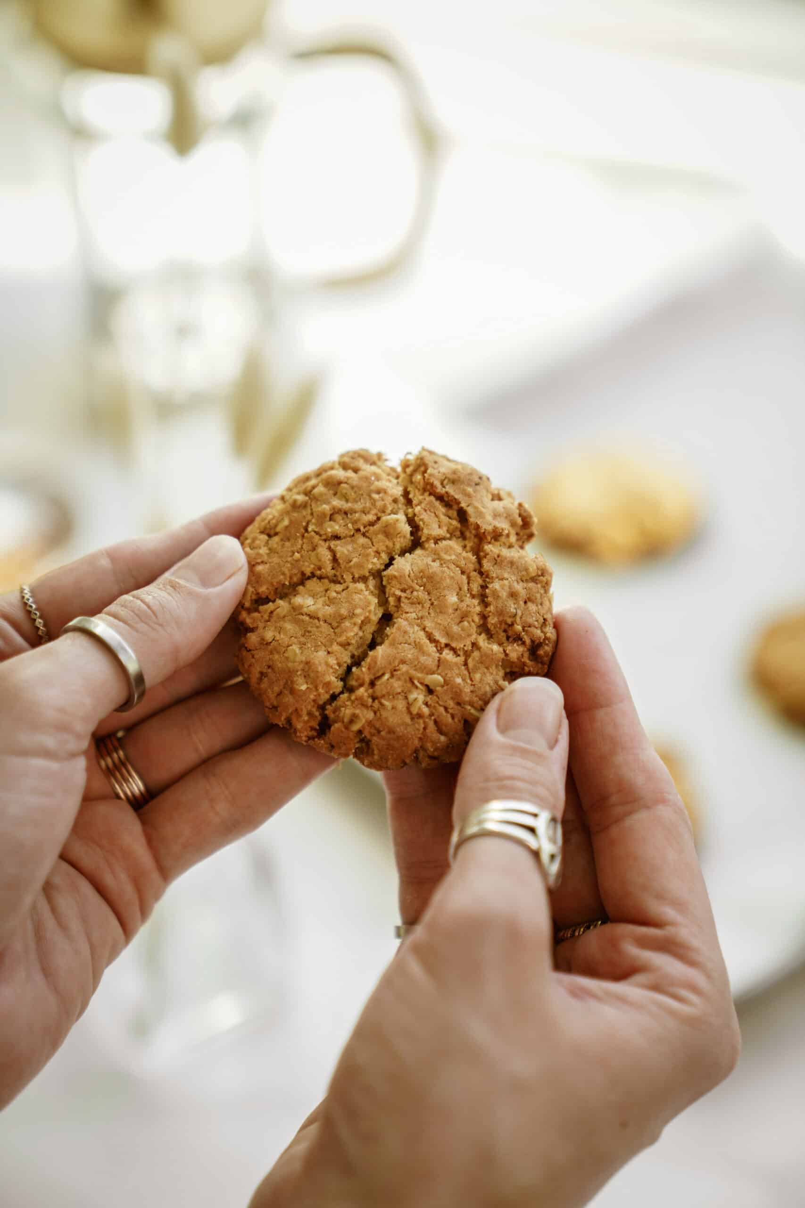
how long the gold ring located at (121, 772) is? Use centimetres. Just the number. 2.0
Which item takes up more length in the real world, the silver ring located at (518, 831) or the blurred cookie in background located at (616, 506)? blurred cookie in background
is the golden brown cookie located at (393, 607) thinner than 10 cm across Yes
